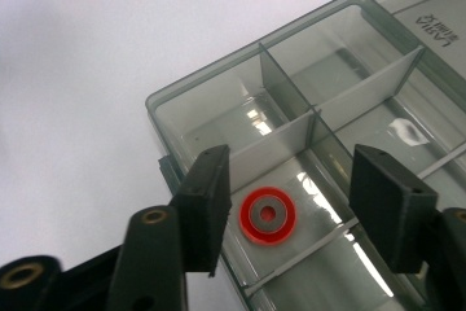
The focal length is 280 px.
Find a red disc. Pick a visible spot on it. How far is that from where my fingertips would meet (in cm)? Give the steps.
Where the fingertips would meet: pixel (287, 171), depth ≈ 11.2 cm
Red disc: pixel (266, 195), depth ≈ 14.3 cm
Forward = object depth − fingertip depth = 14.3 − 11.2 = 3.1 cm
Right of the fingertips ≈ -0.8 cm
Down from the fingertips ≈ 1.4 cm
Straight-line distance = √(forward² + right² + down²) = √(3.1² + (-0.8)² + 1.4²) = 3.5 cm
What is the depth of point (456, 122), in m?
0.162
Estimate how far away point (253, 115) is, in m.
0.171
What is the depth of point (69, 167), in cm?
16.8
